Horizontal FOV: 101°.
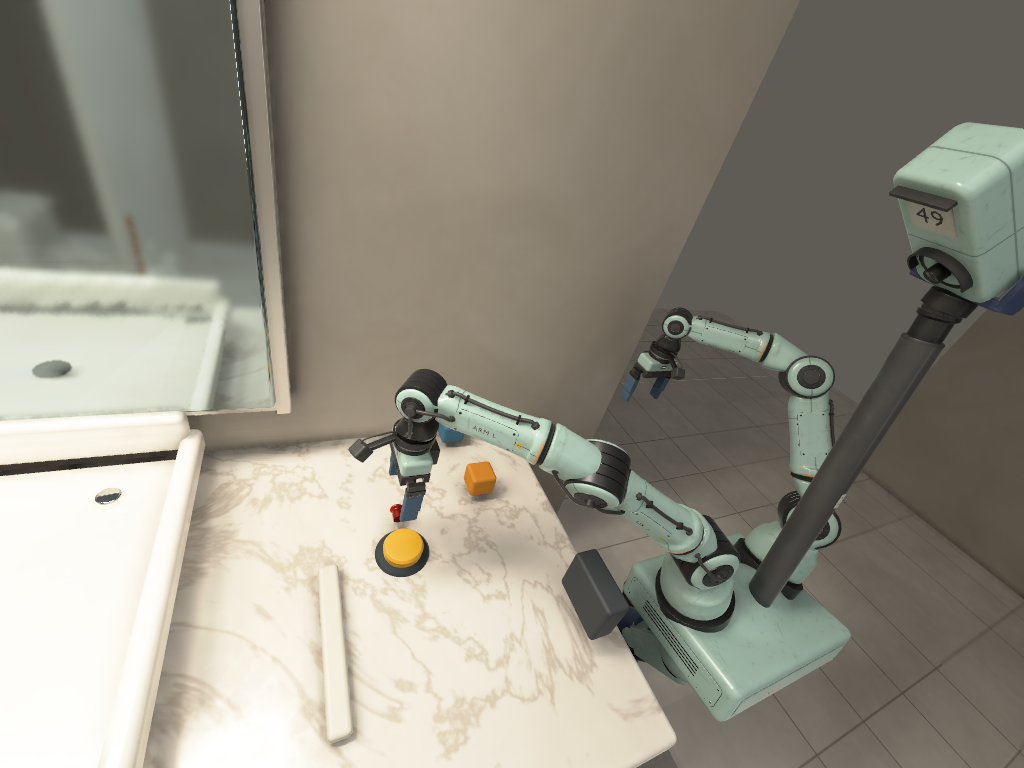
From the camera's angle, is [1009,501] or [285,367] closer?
[285,367]

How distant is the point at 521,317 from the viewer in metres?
1.043

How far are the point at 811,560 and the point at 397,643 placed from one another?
88.1 centimetres

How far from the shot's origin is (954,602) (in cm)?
221.6

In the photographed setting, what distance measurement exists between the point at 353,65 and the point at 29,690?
935 millimetres

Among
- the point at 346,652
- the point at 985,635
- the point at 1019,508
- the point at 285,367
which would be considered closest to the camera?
the point at 346,652

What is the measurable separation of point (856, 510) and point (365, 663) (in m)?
3.106

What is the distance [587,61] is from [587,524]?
5.958 feet

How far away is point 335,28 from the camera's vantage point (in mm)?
604

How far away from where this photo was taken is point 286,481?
0.931m

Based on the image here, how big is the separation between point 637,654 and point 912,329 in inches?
35.72

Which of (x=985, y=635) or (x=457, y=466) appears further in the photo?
(x=985, y=635)

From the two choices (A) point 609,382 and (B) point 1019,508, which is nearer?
(A) point 609,382

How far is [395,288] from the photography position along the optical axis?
87.5 cm

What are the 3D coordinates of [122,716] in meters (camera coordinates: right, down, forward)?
(-0.454, 0.387, 0.494)

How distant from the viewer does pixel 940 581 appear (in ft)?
7.605

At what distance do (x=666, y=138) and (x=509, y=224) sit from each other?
38.1cm

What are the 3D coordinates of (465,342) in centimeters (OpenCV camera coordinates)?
(-11.2, -10.0, 102.5)

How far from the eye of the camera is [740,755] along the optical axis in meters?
1.417

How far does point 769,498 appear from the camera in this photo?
8.331 feet

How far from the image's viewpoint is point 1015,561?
2.385m

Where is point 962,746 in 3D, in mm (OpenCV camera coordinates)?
(1719, 1383, 1620)

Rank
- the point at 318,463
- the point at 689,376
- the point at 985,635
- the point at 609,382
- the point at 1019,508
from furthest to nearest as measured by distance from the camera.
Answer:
the point at 689,376 → the point at 1019,508 → the point at 985,635 → the point at 609,382 → the point at 318,463
